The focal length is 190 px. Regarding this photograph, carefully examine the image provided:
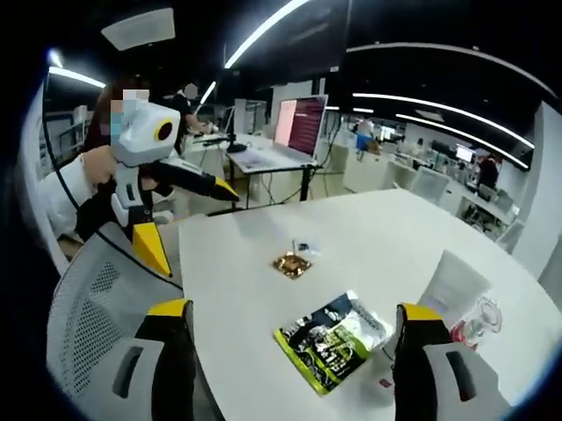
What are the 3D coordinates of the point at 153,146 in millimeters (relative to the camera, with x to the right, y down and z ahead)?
(-149, -78, 150)

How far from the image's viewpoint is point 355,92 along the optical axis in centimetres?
411.1

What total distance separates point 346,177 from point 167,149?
10.097 ft

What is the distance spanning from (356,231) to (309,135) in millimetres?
370

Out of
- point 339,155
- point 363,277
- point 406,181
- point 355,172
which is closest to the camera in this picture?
point 363,277

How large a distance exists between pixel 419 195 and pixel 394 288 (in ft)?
5.240

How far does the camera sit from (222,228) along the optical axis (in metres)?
0.459

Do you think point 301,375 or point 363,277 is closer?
point 301,375

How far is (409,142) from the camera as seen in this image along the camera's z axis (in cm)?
418.8

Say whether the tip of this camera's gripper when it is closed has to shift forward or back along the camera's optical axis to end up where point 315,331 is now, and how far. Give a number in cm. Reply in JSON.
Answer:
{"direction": "forward", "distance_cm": 10.8}

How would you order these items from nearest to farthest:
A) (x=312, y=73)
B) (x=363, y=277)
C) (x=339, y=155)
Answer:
(x=363, y=277) < (x=312, y=73) < (x=339, y=155)

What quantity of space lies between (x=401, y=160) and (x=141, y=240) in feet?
9.956

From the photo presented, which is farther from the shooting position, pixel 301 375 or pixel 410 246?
pixel 410 246

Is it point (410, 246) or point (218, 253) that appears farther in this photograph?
point (410, 246)

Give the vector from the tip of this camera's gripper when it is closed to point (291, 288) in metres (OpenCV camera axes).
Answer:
(-0.010, 0.067, 0.184)

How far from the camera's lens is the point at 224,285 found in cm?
30.1

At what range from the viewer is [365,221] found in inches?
22.13

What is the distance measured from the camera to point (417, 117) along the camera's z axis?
3770 millimetres

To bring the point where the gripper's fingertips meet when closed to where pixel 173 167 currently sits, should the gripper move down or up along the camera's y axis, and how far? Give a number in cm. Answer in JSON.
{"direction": "up", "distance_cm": 12.1}

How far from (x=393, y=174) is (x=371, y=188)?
40.8 centimetres

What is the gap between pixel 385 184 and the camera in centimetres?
238.4

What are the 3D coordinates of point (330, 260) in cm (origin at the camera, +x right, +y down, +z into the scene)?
(8.5, 8.8, 38.8)

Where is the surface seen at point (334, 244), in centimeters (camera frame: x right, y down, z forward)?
(10.5, 6.1, 44.2)

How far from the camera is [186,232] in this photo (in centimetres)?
42.5

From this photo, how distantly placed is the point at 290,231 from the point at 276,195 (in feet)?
5.740

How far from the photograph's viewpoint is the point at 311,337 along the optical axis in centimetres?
22.6

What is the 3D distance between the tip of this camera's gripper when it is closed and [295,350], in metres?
0.145
